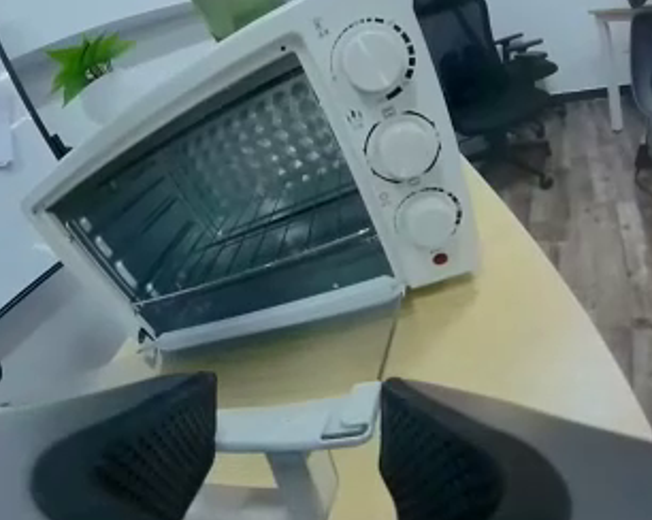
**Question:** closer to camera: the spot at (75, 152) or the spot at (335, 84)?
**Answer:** The spot at (335, 84)

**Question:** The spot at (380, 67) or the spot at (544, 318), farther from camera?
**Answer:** The spot at (544, 318)

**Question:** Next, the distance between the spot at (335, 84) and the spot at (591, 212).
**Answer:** 1623 millimetres

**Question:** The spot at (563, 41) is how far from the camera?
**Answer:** 1816 millimetres

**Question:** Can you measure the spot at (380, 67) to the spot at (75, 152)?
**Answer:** 262 millimetres

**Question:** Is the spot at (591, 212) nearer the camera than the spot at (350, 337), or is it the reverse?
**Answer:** The spot at (350, 337)

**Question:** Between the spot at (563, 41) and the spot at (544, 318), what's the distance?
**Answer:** 2837 millimetres

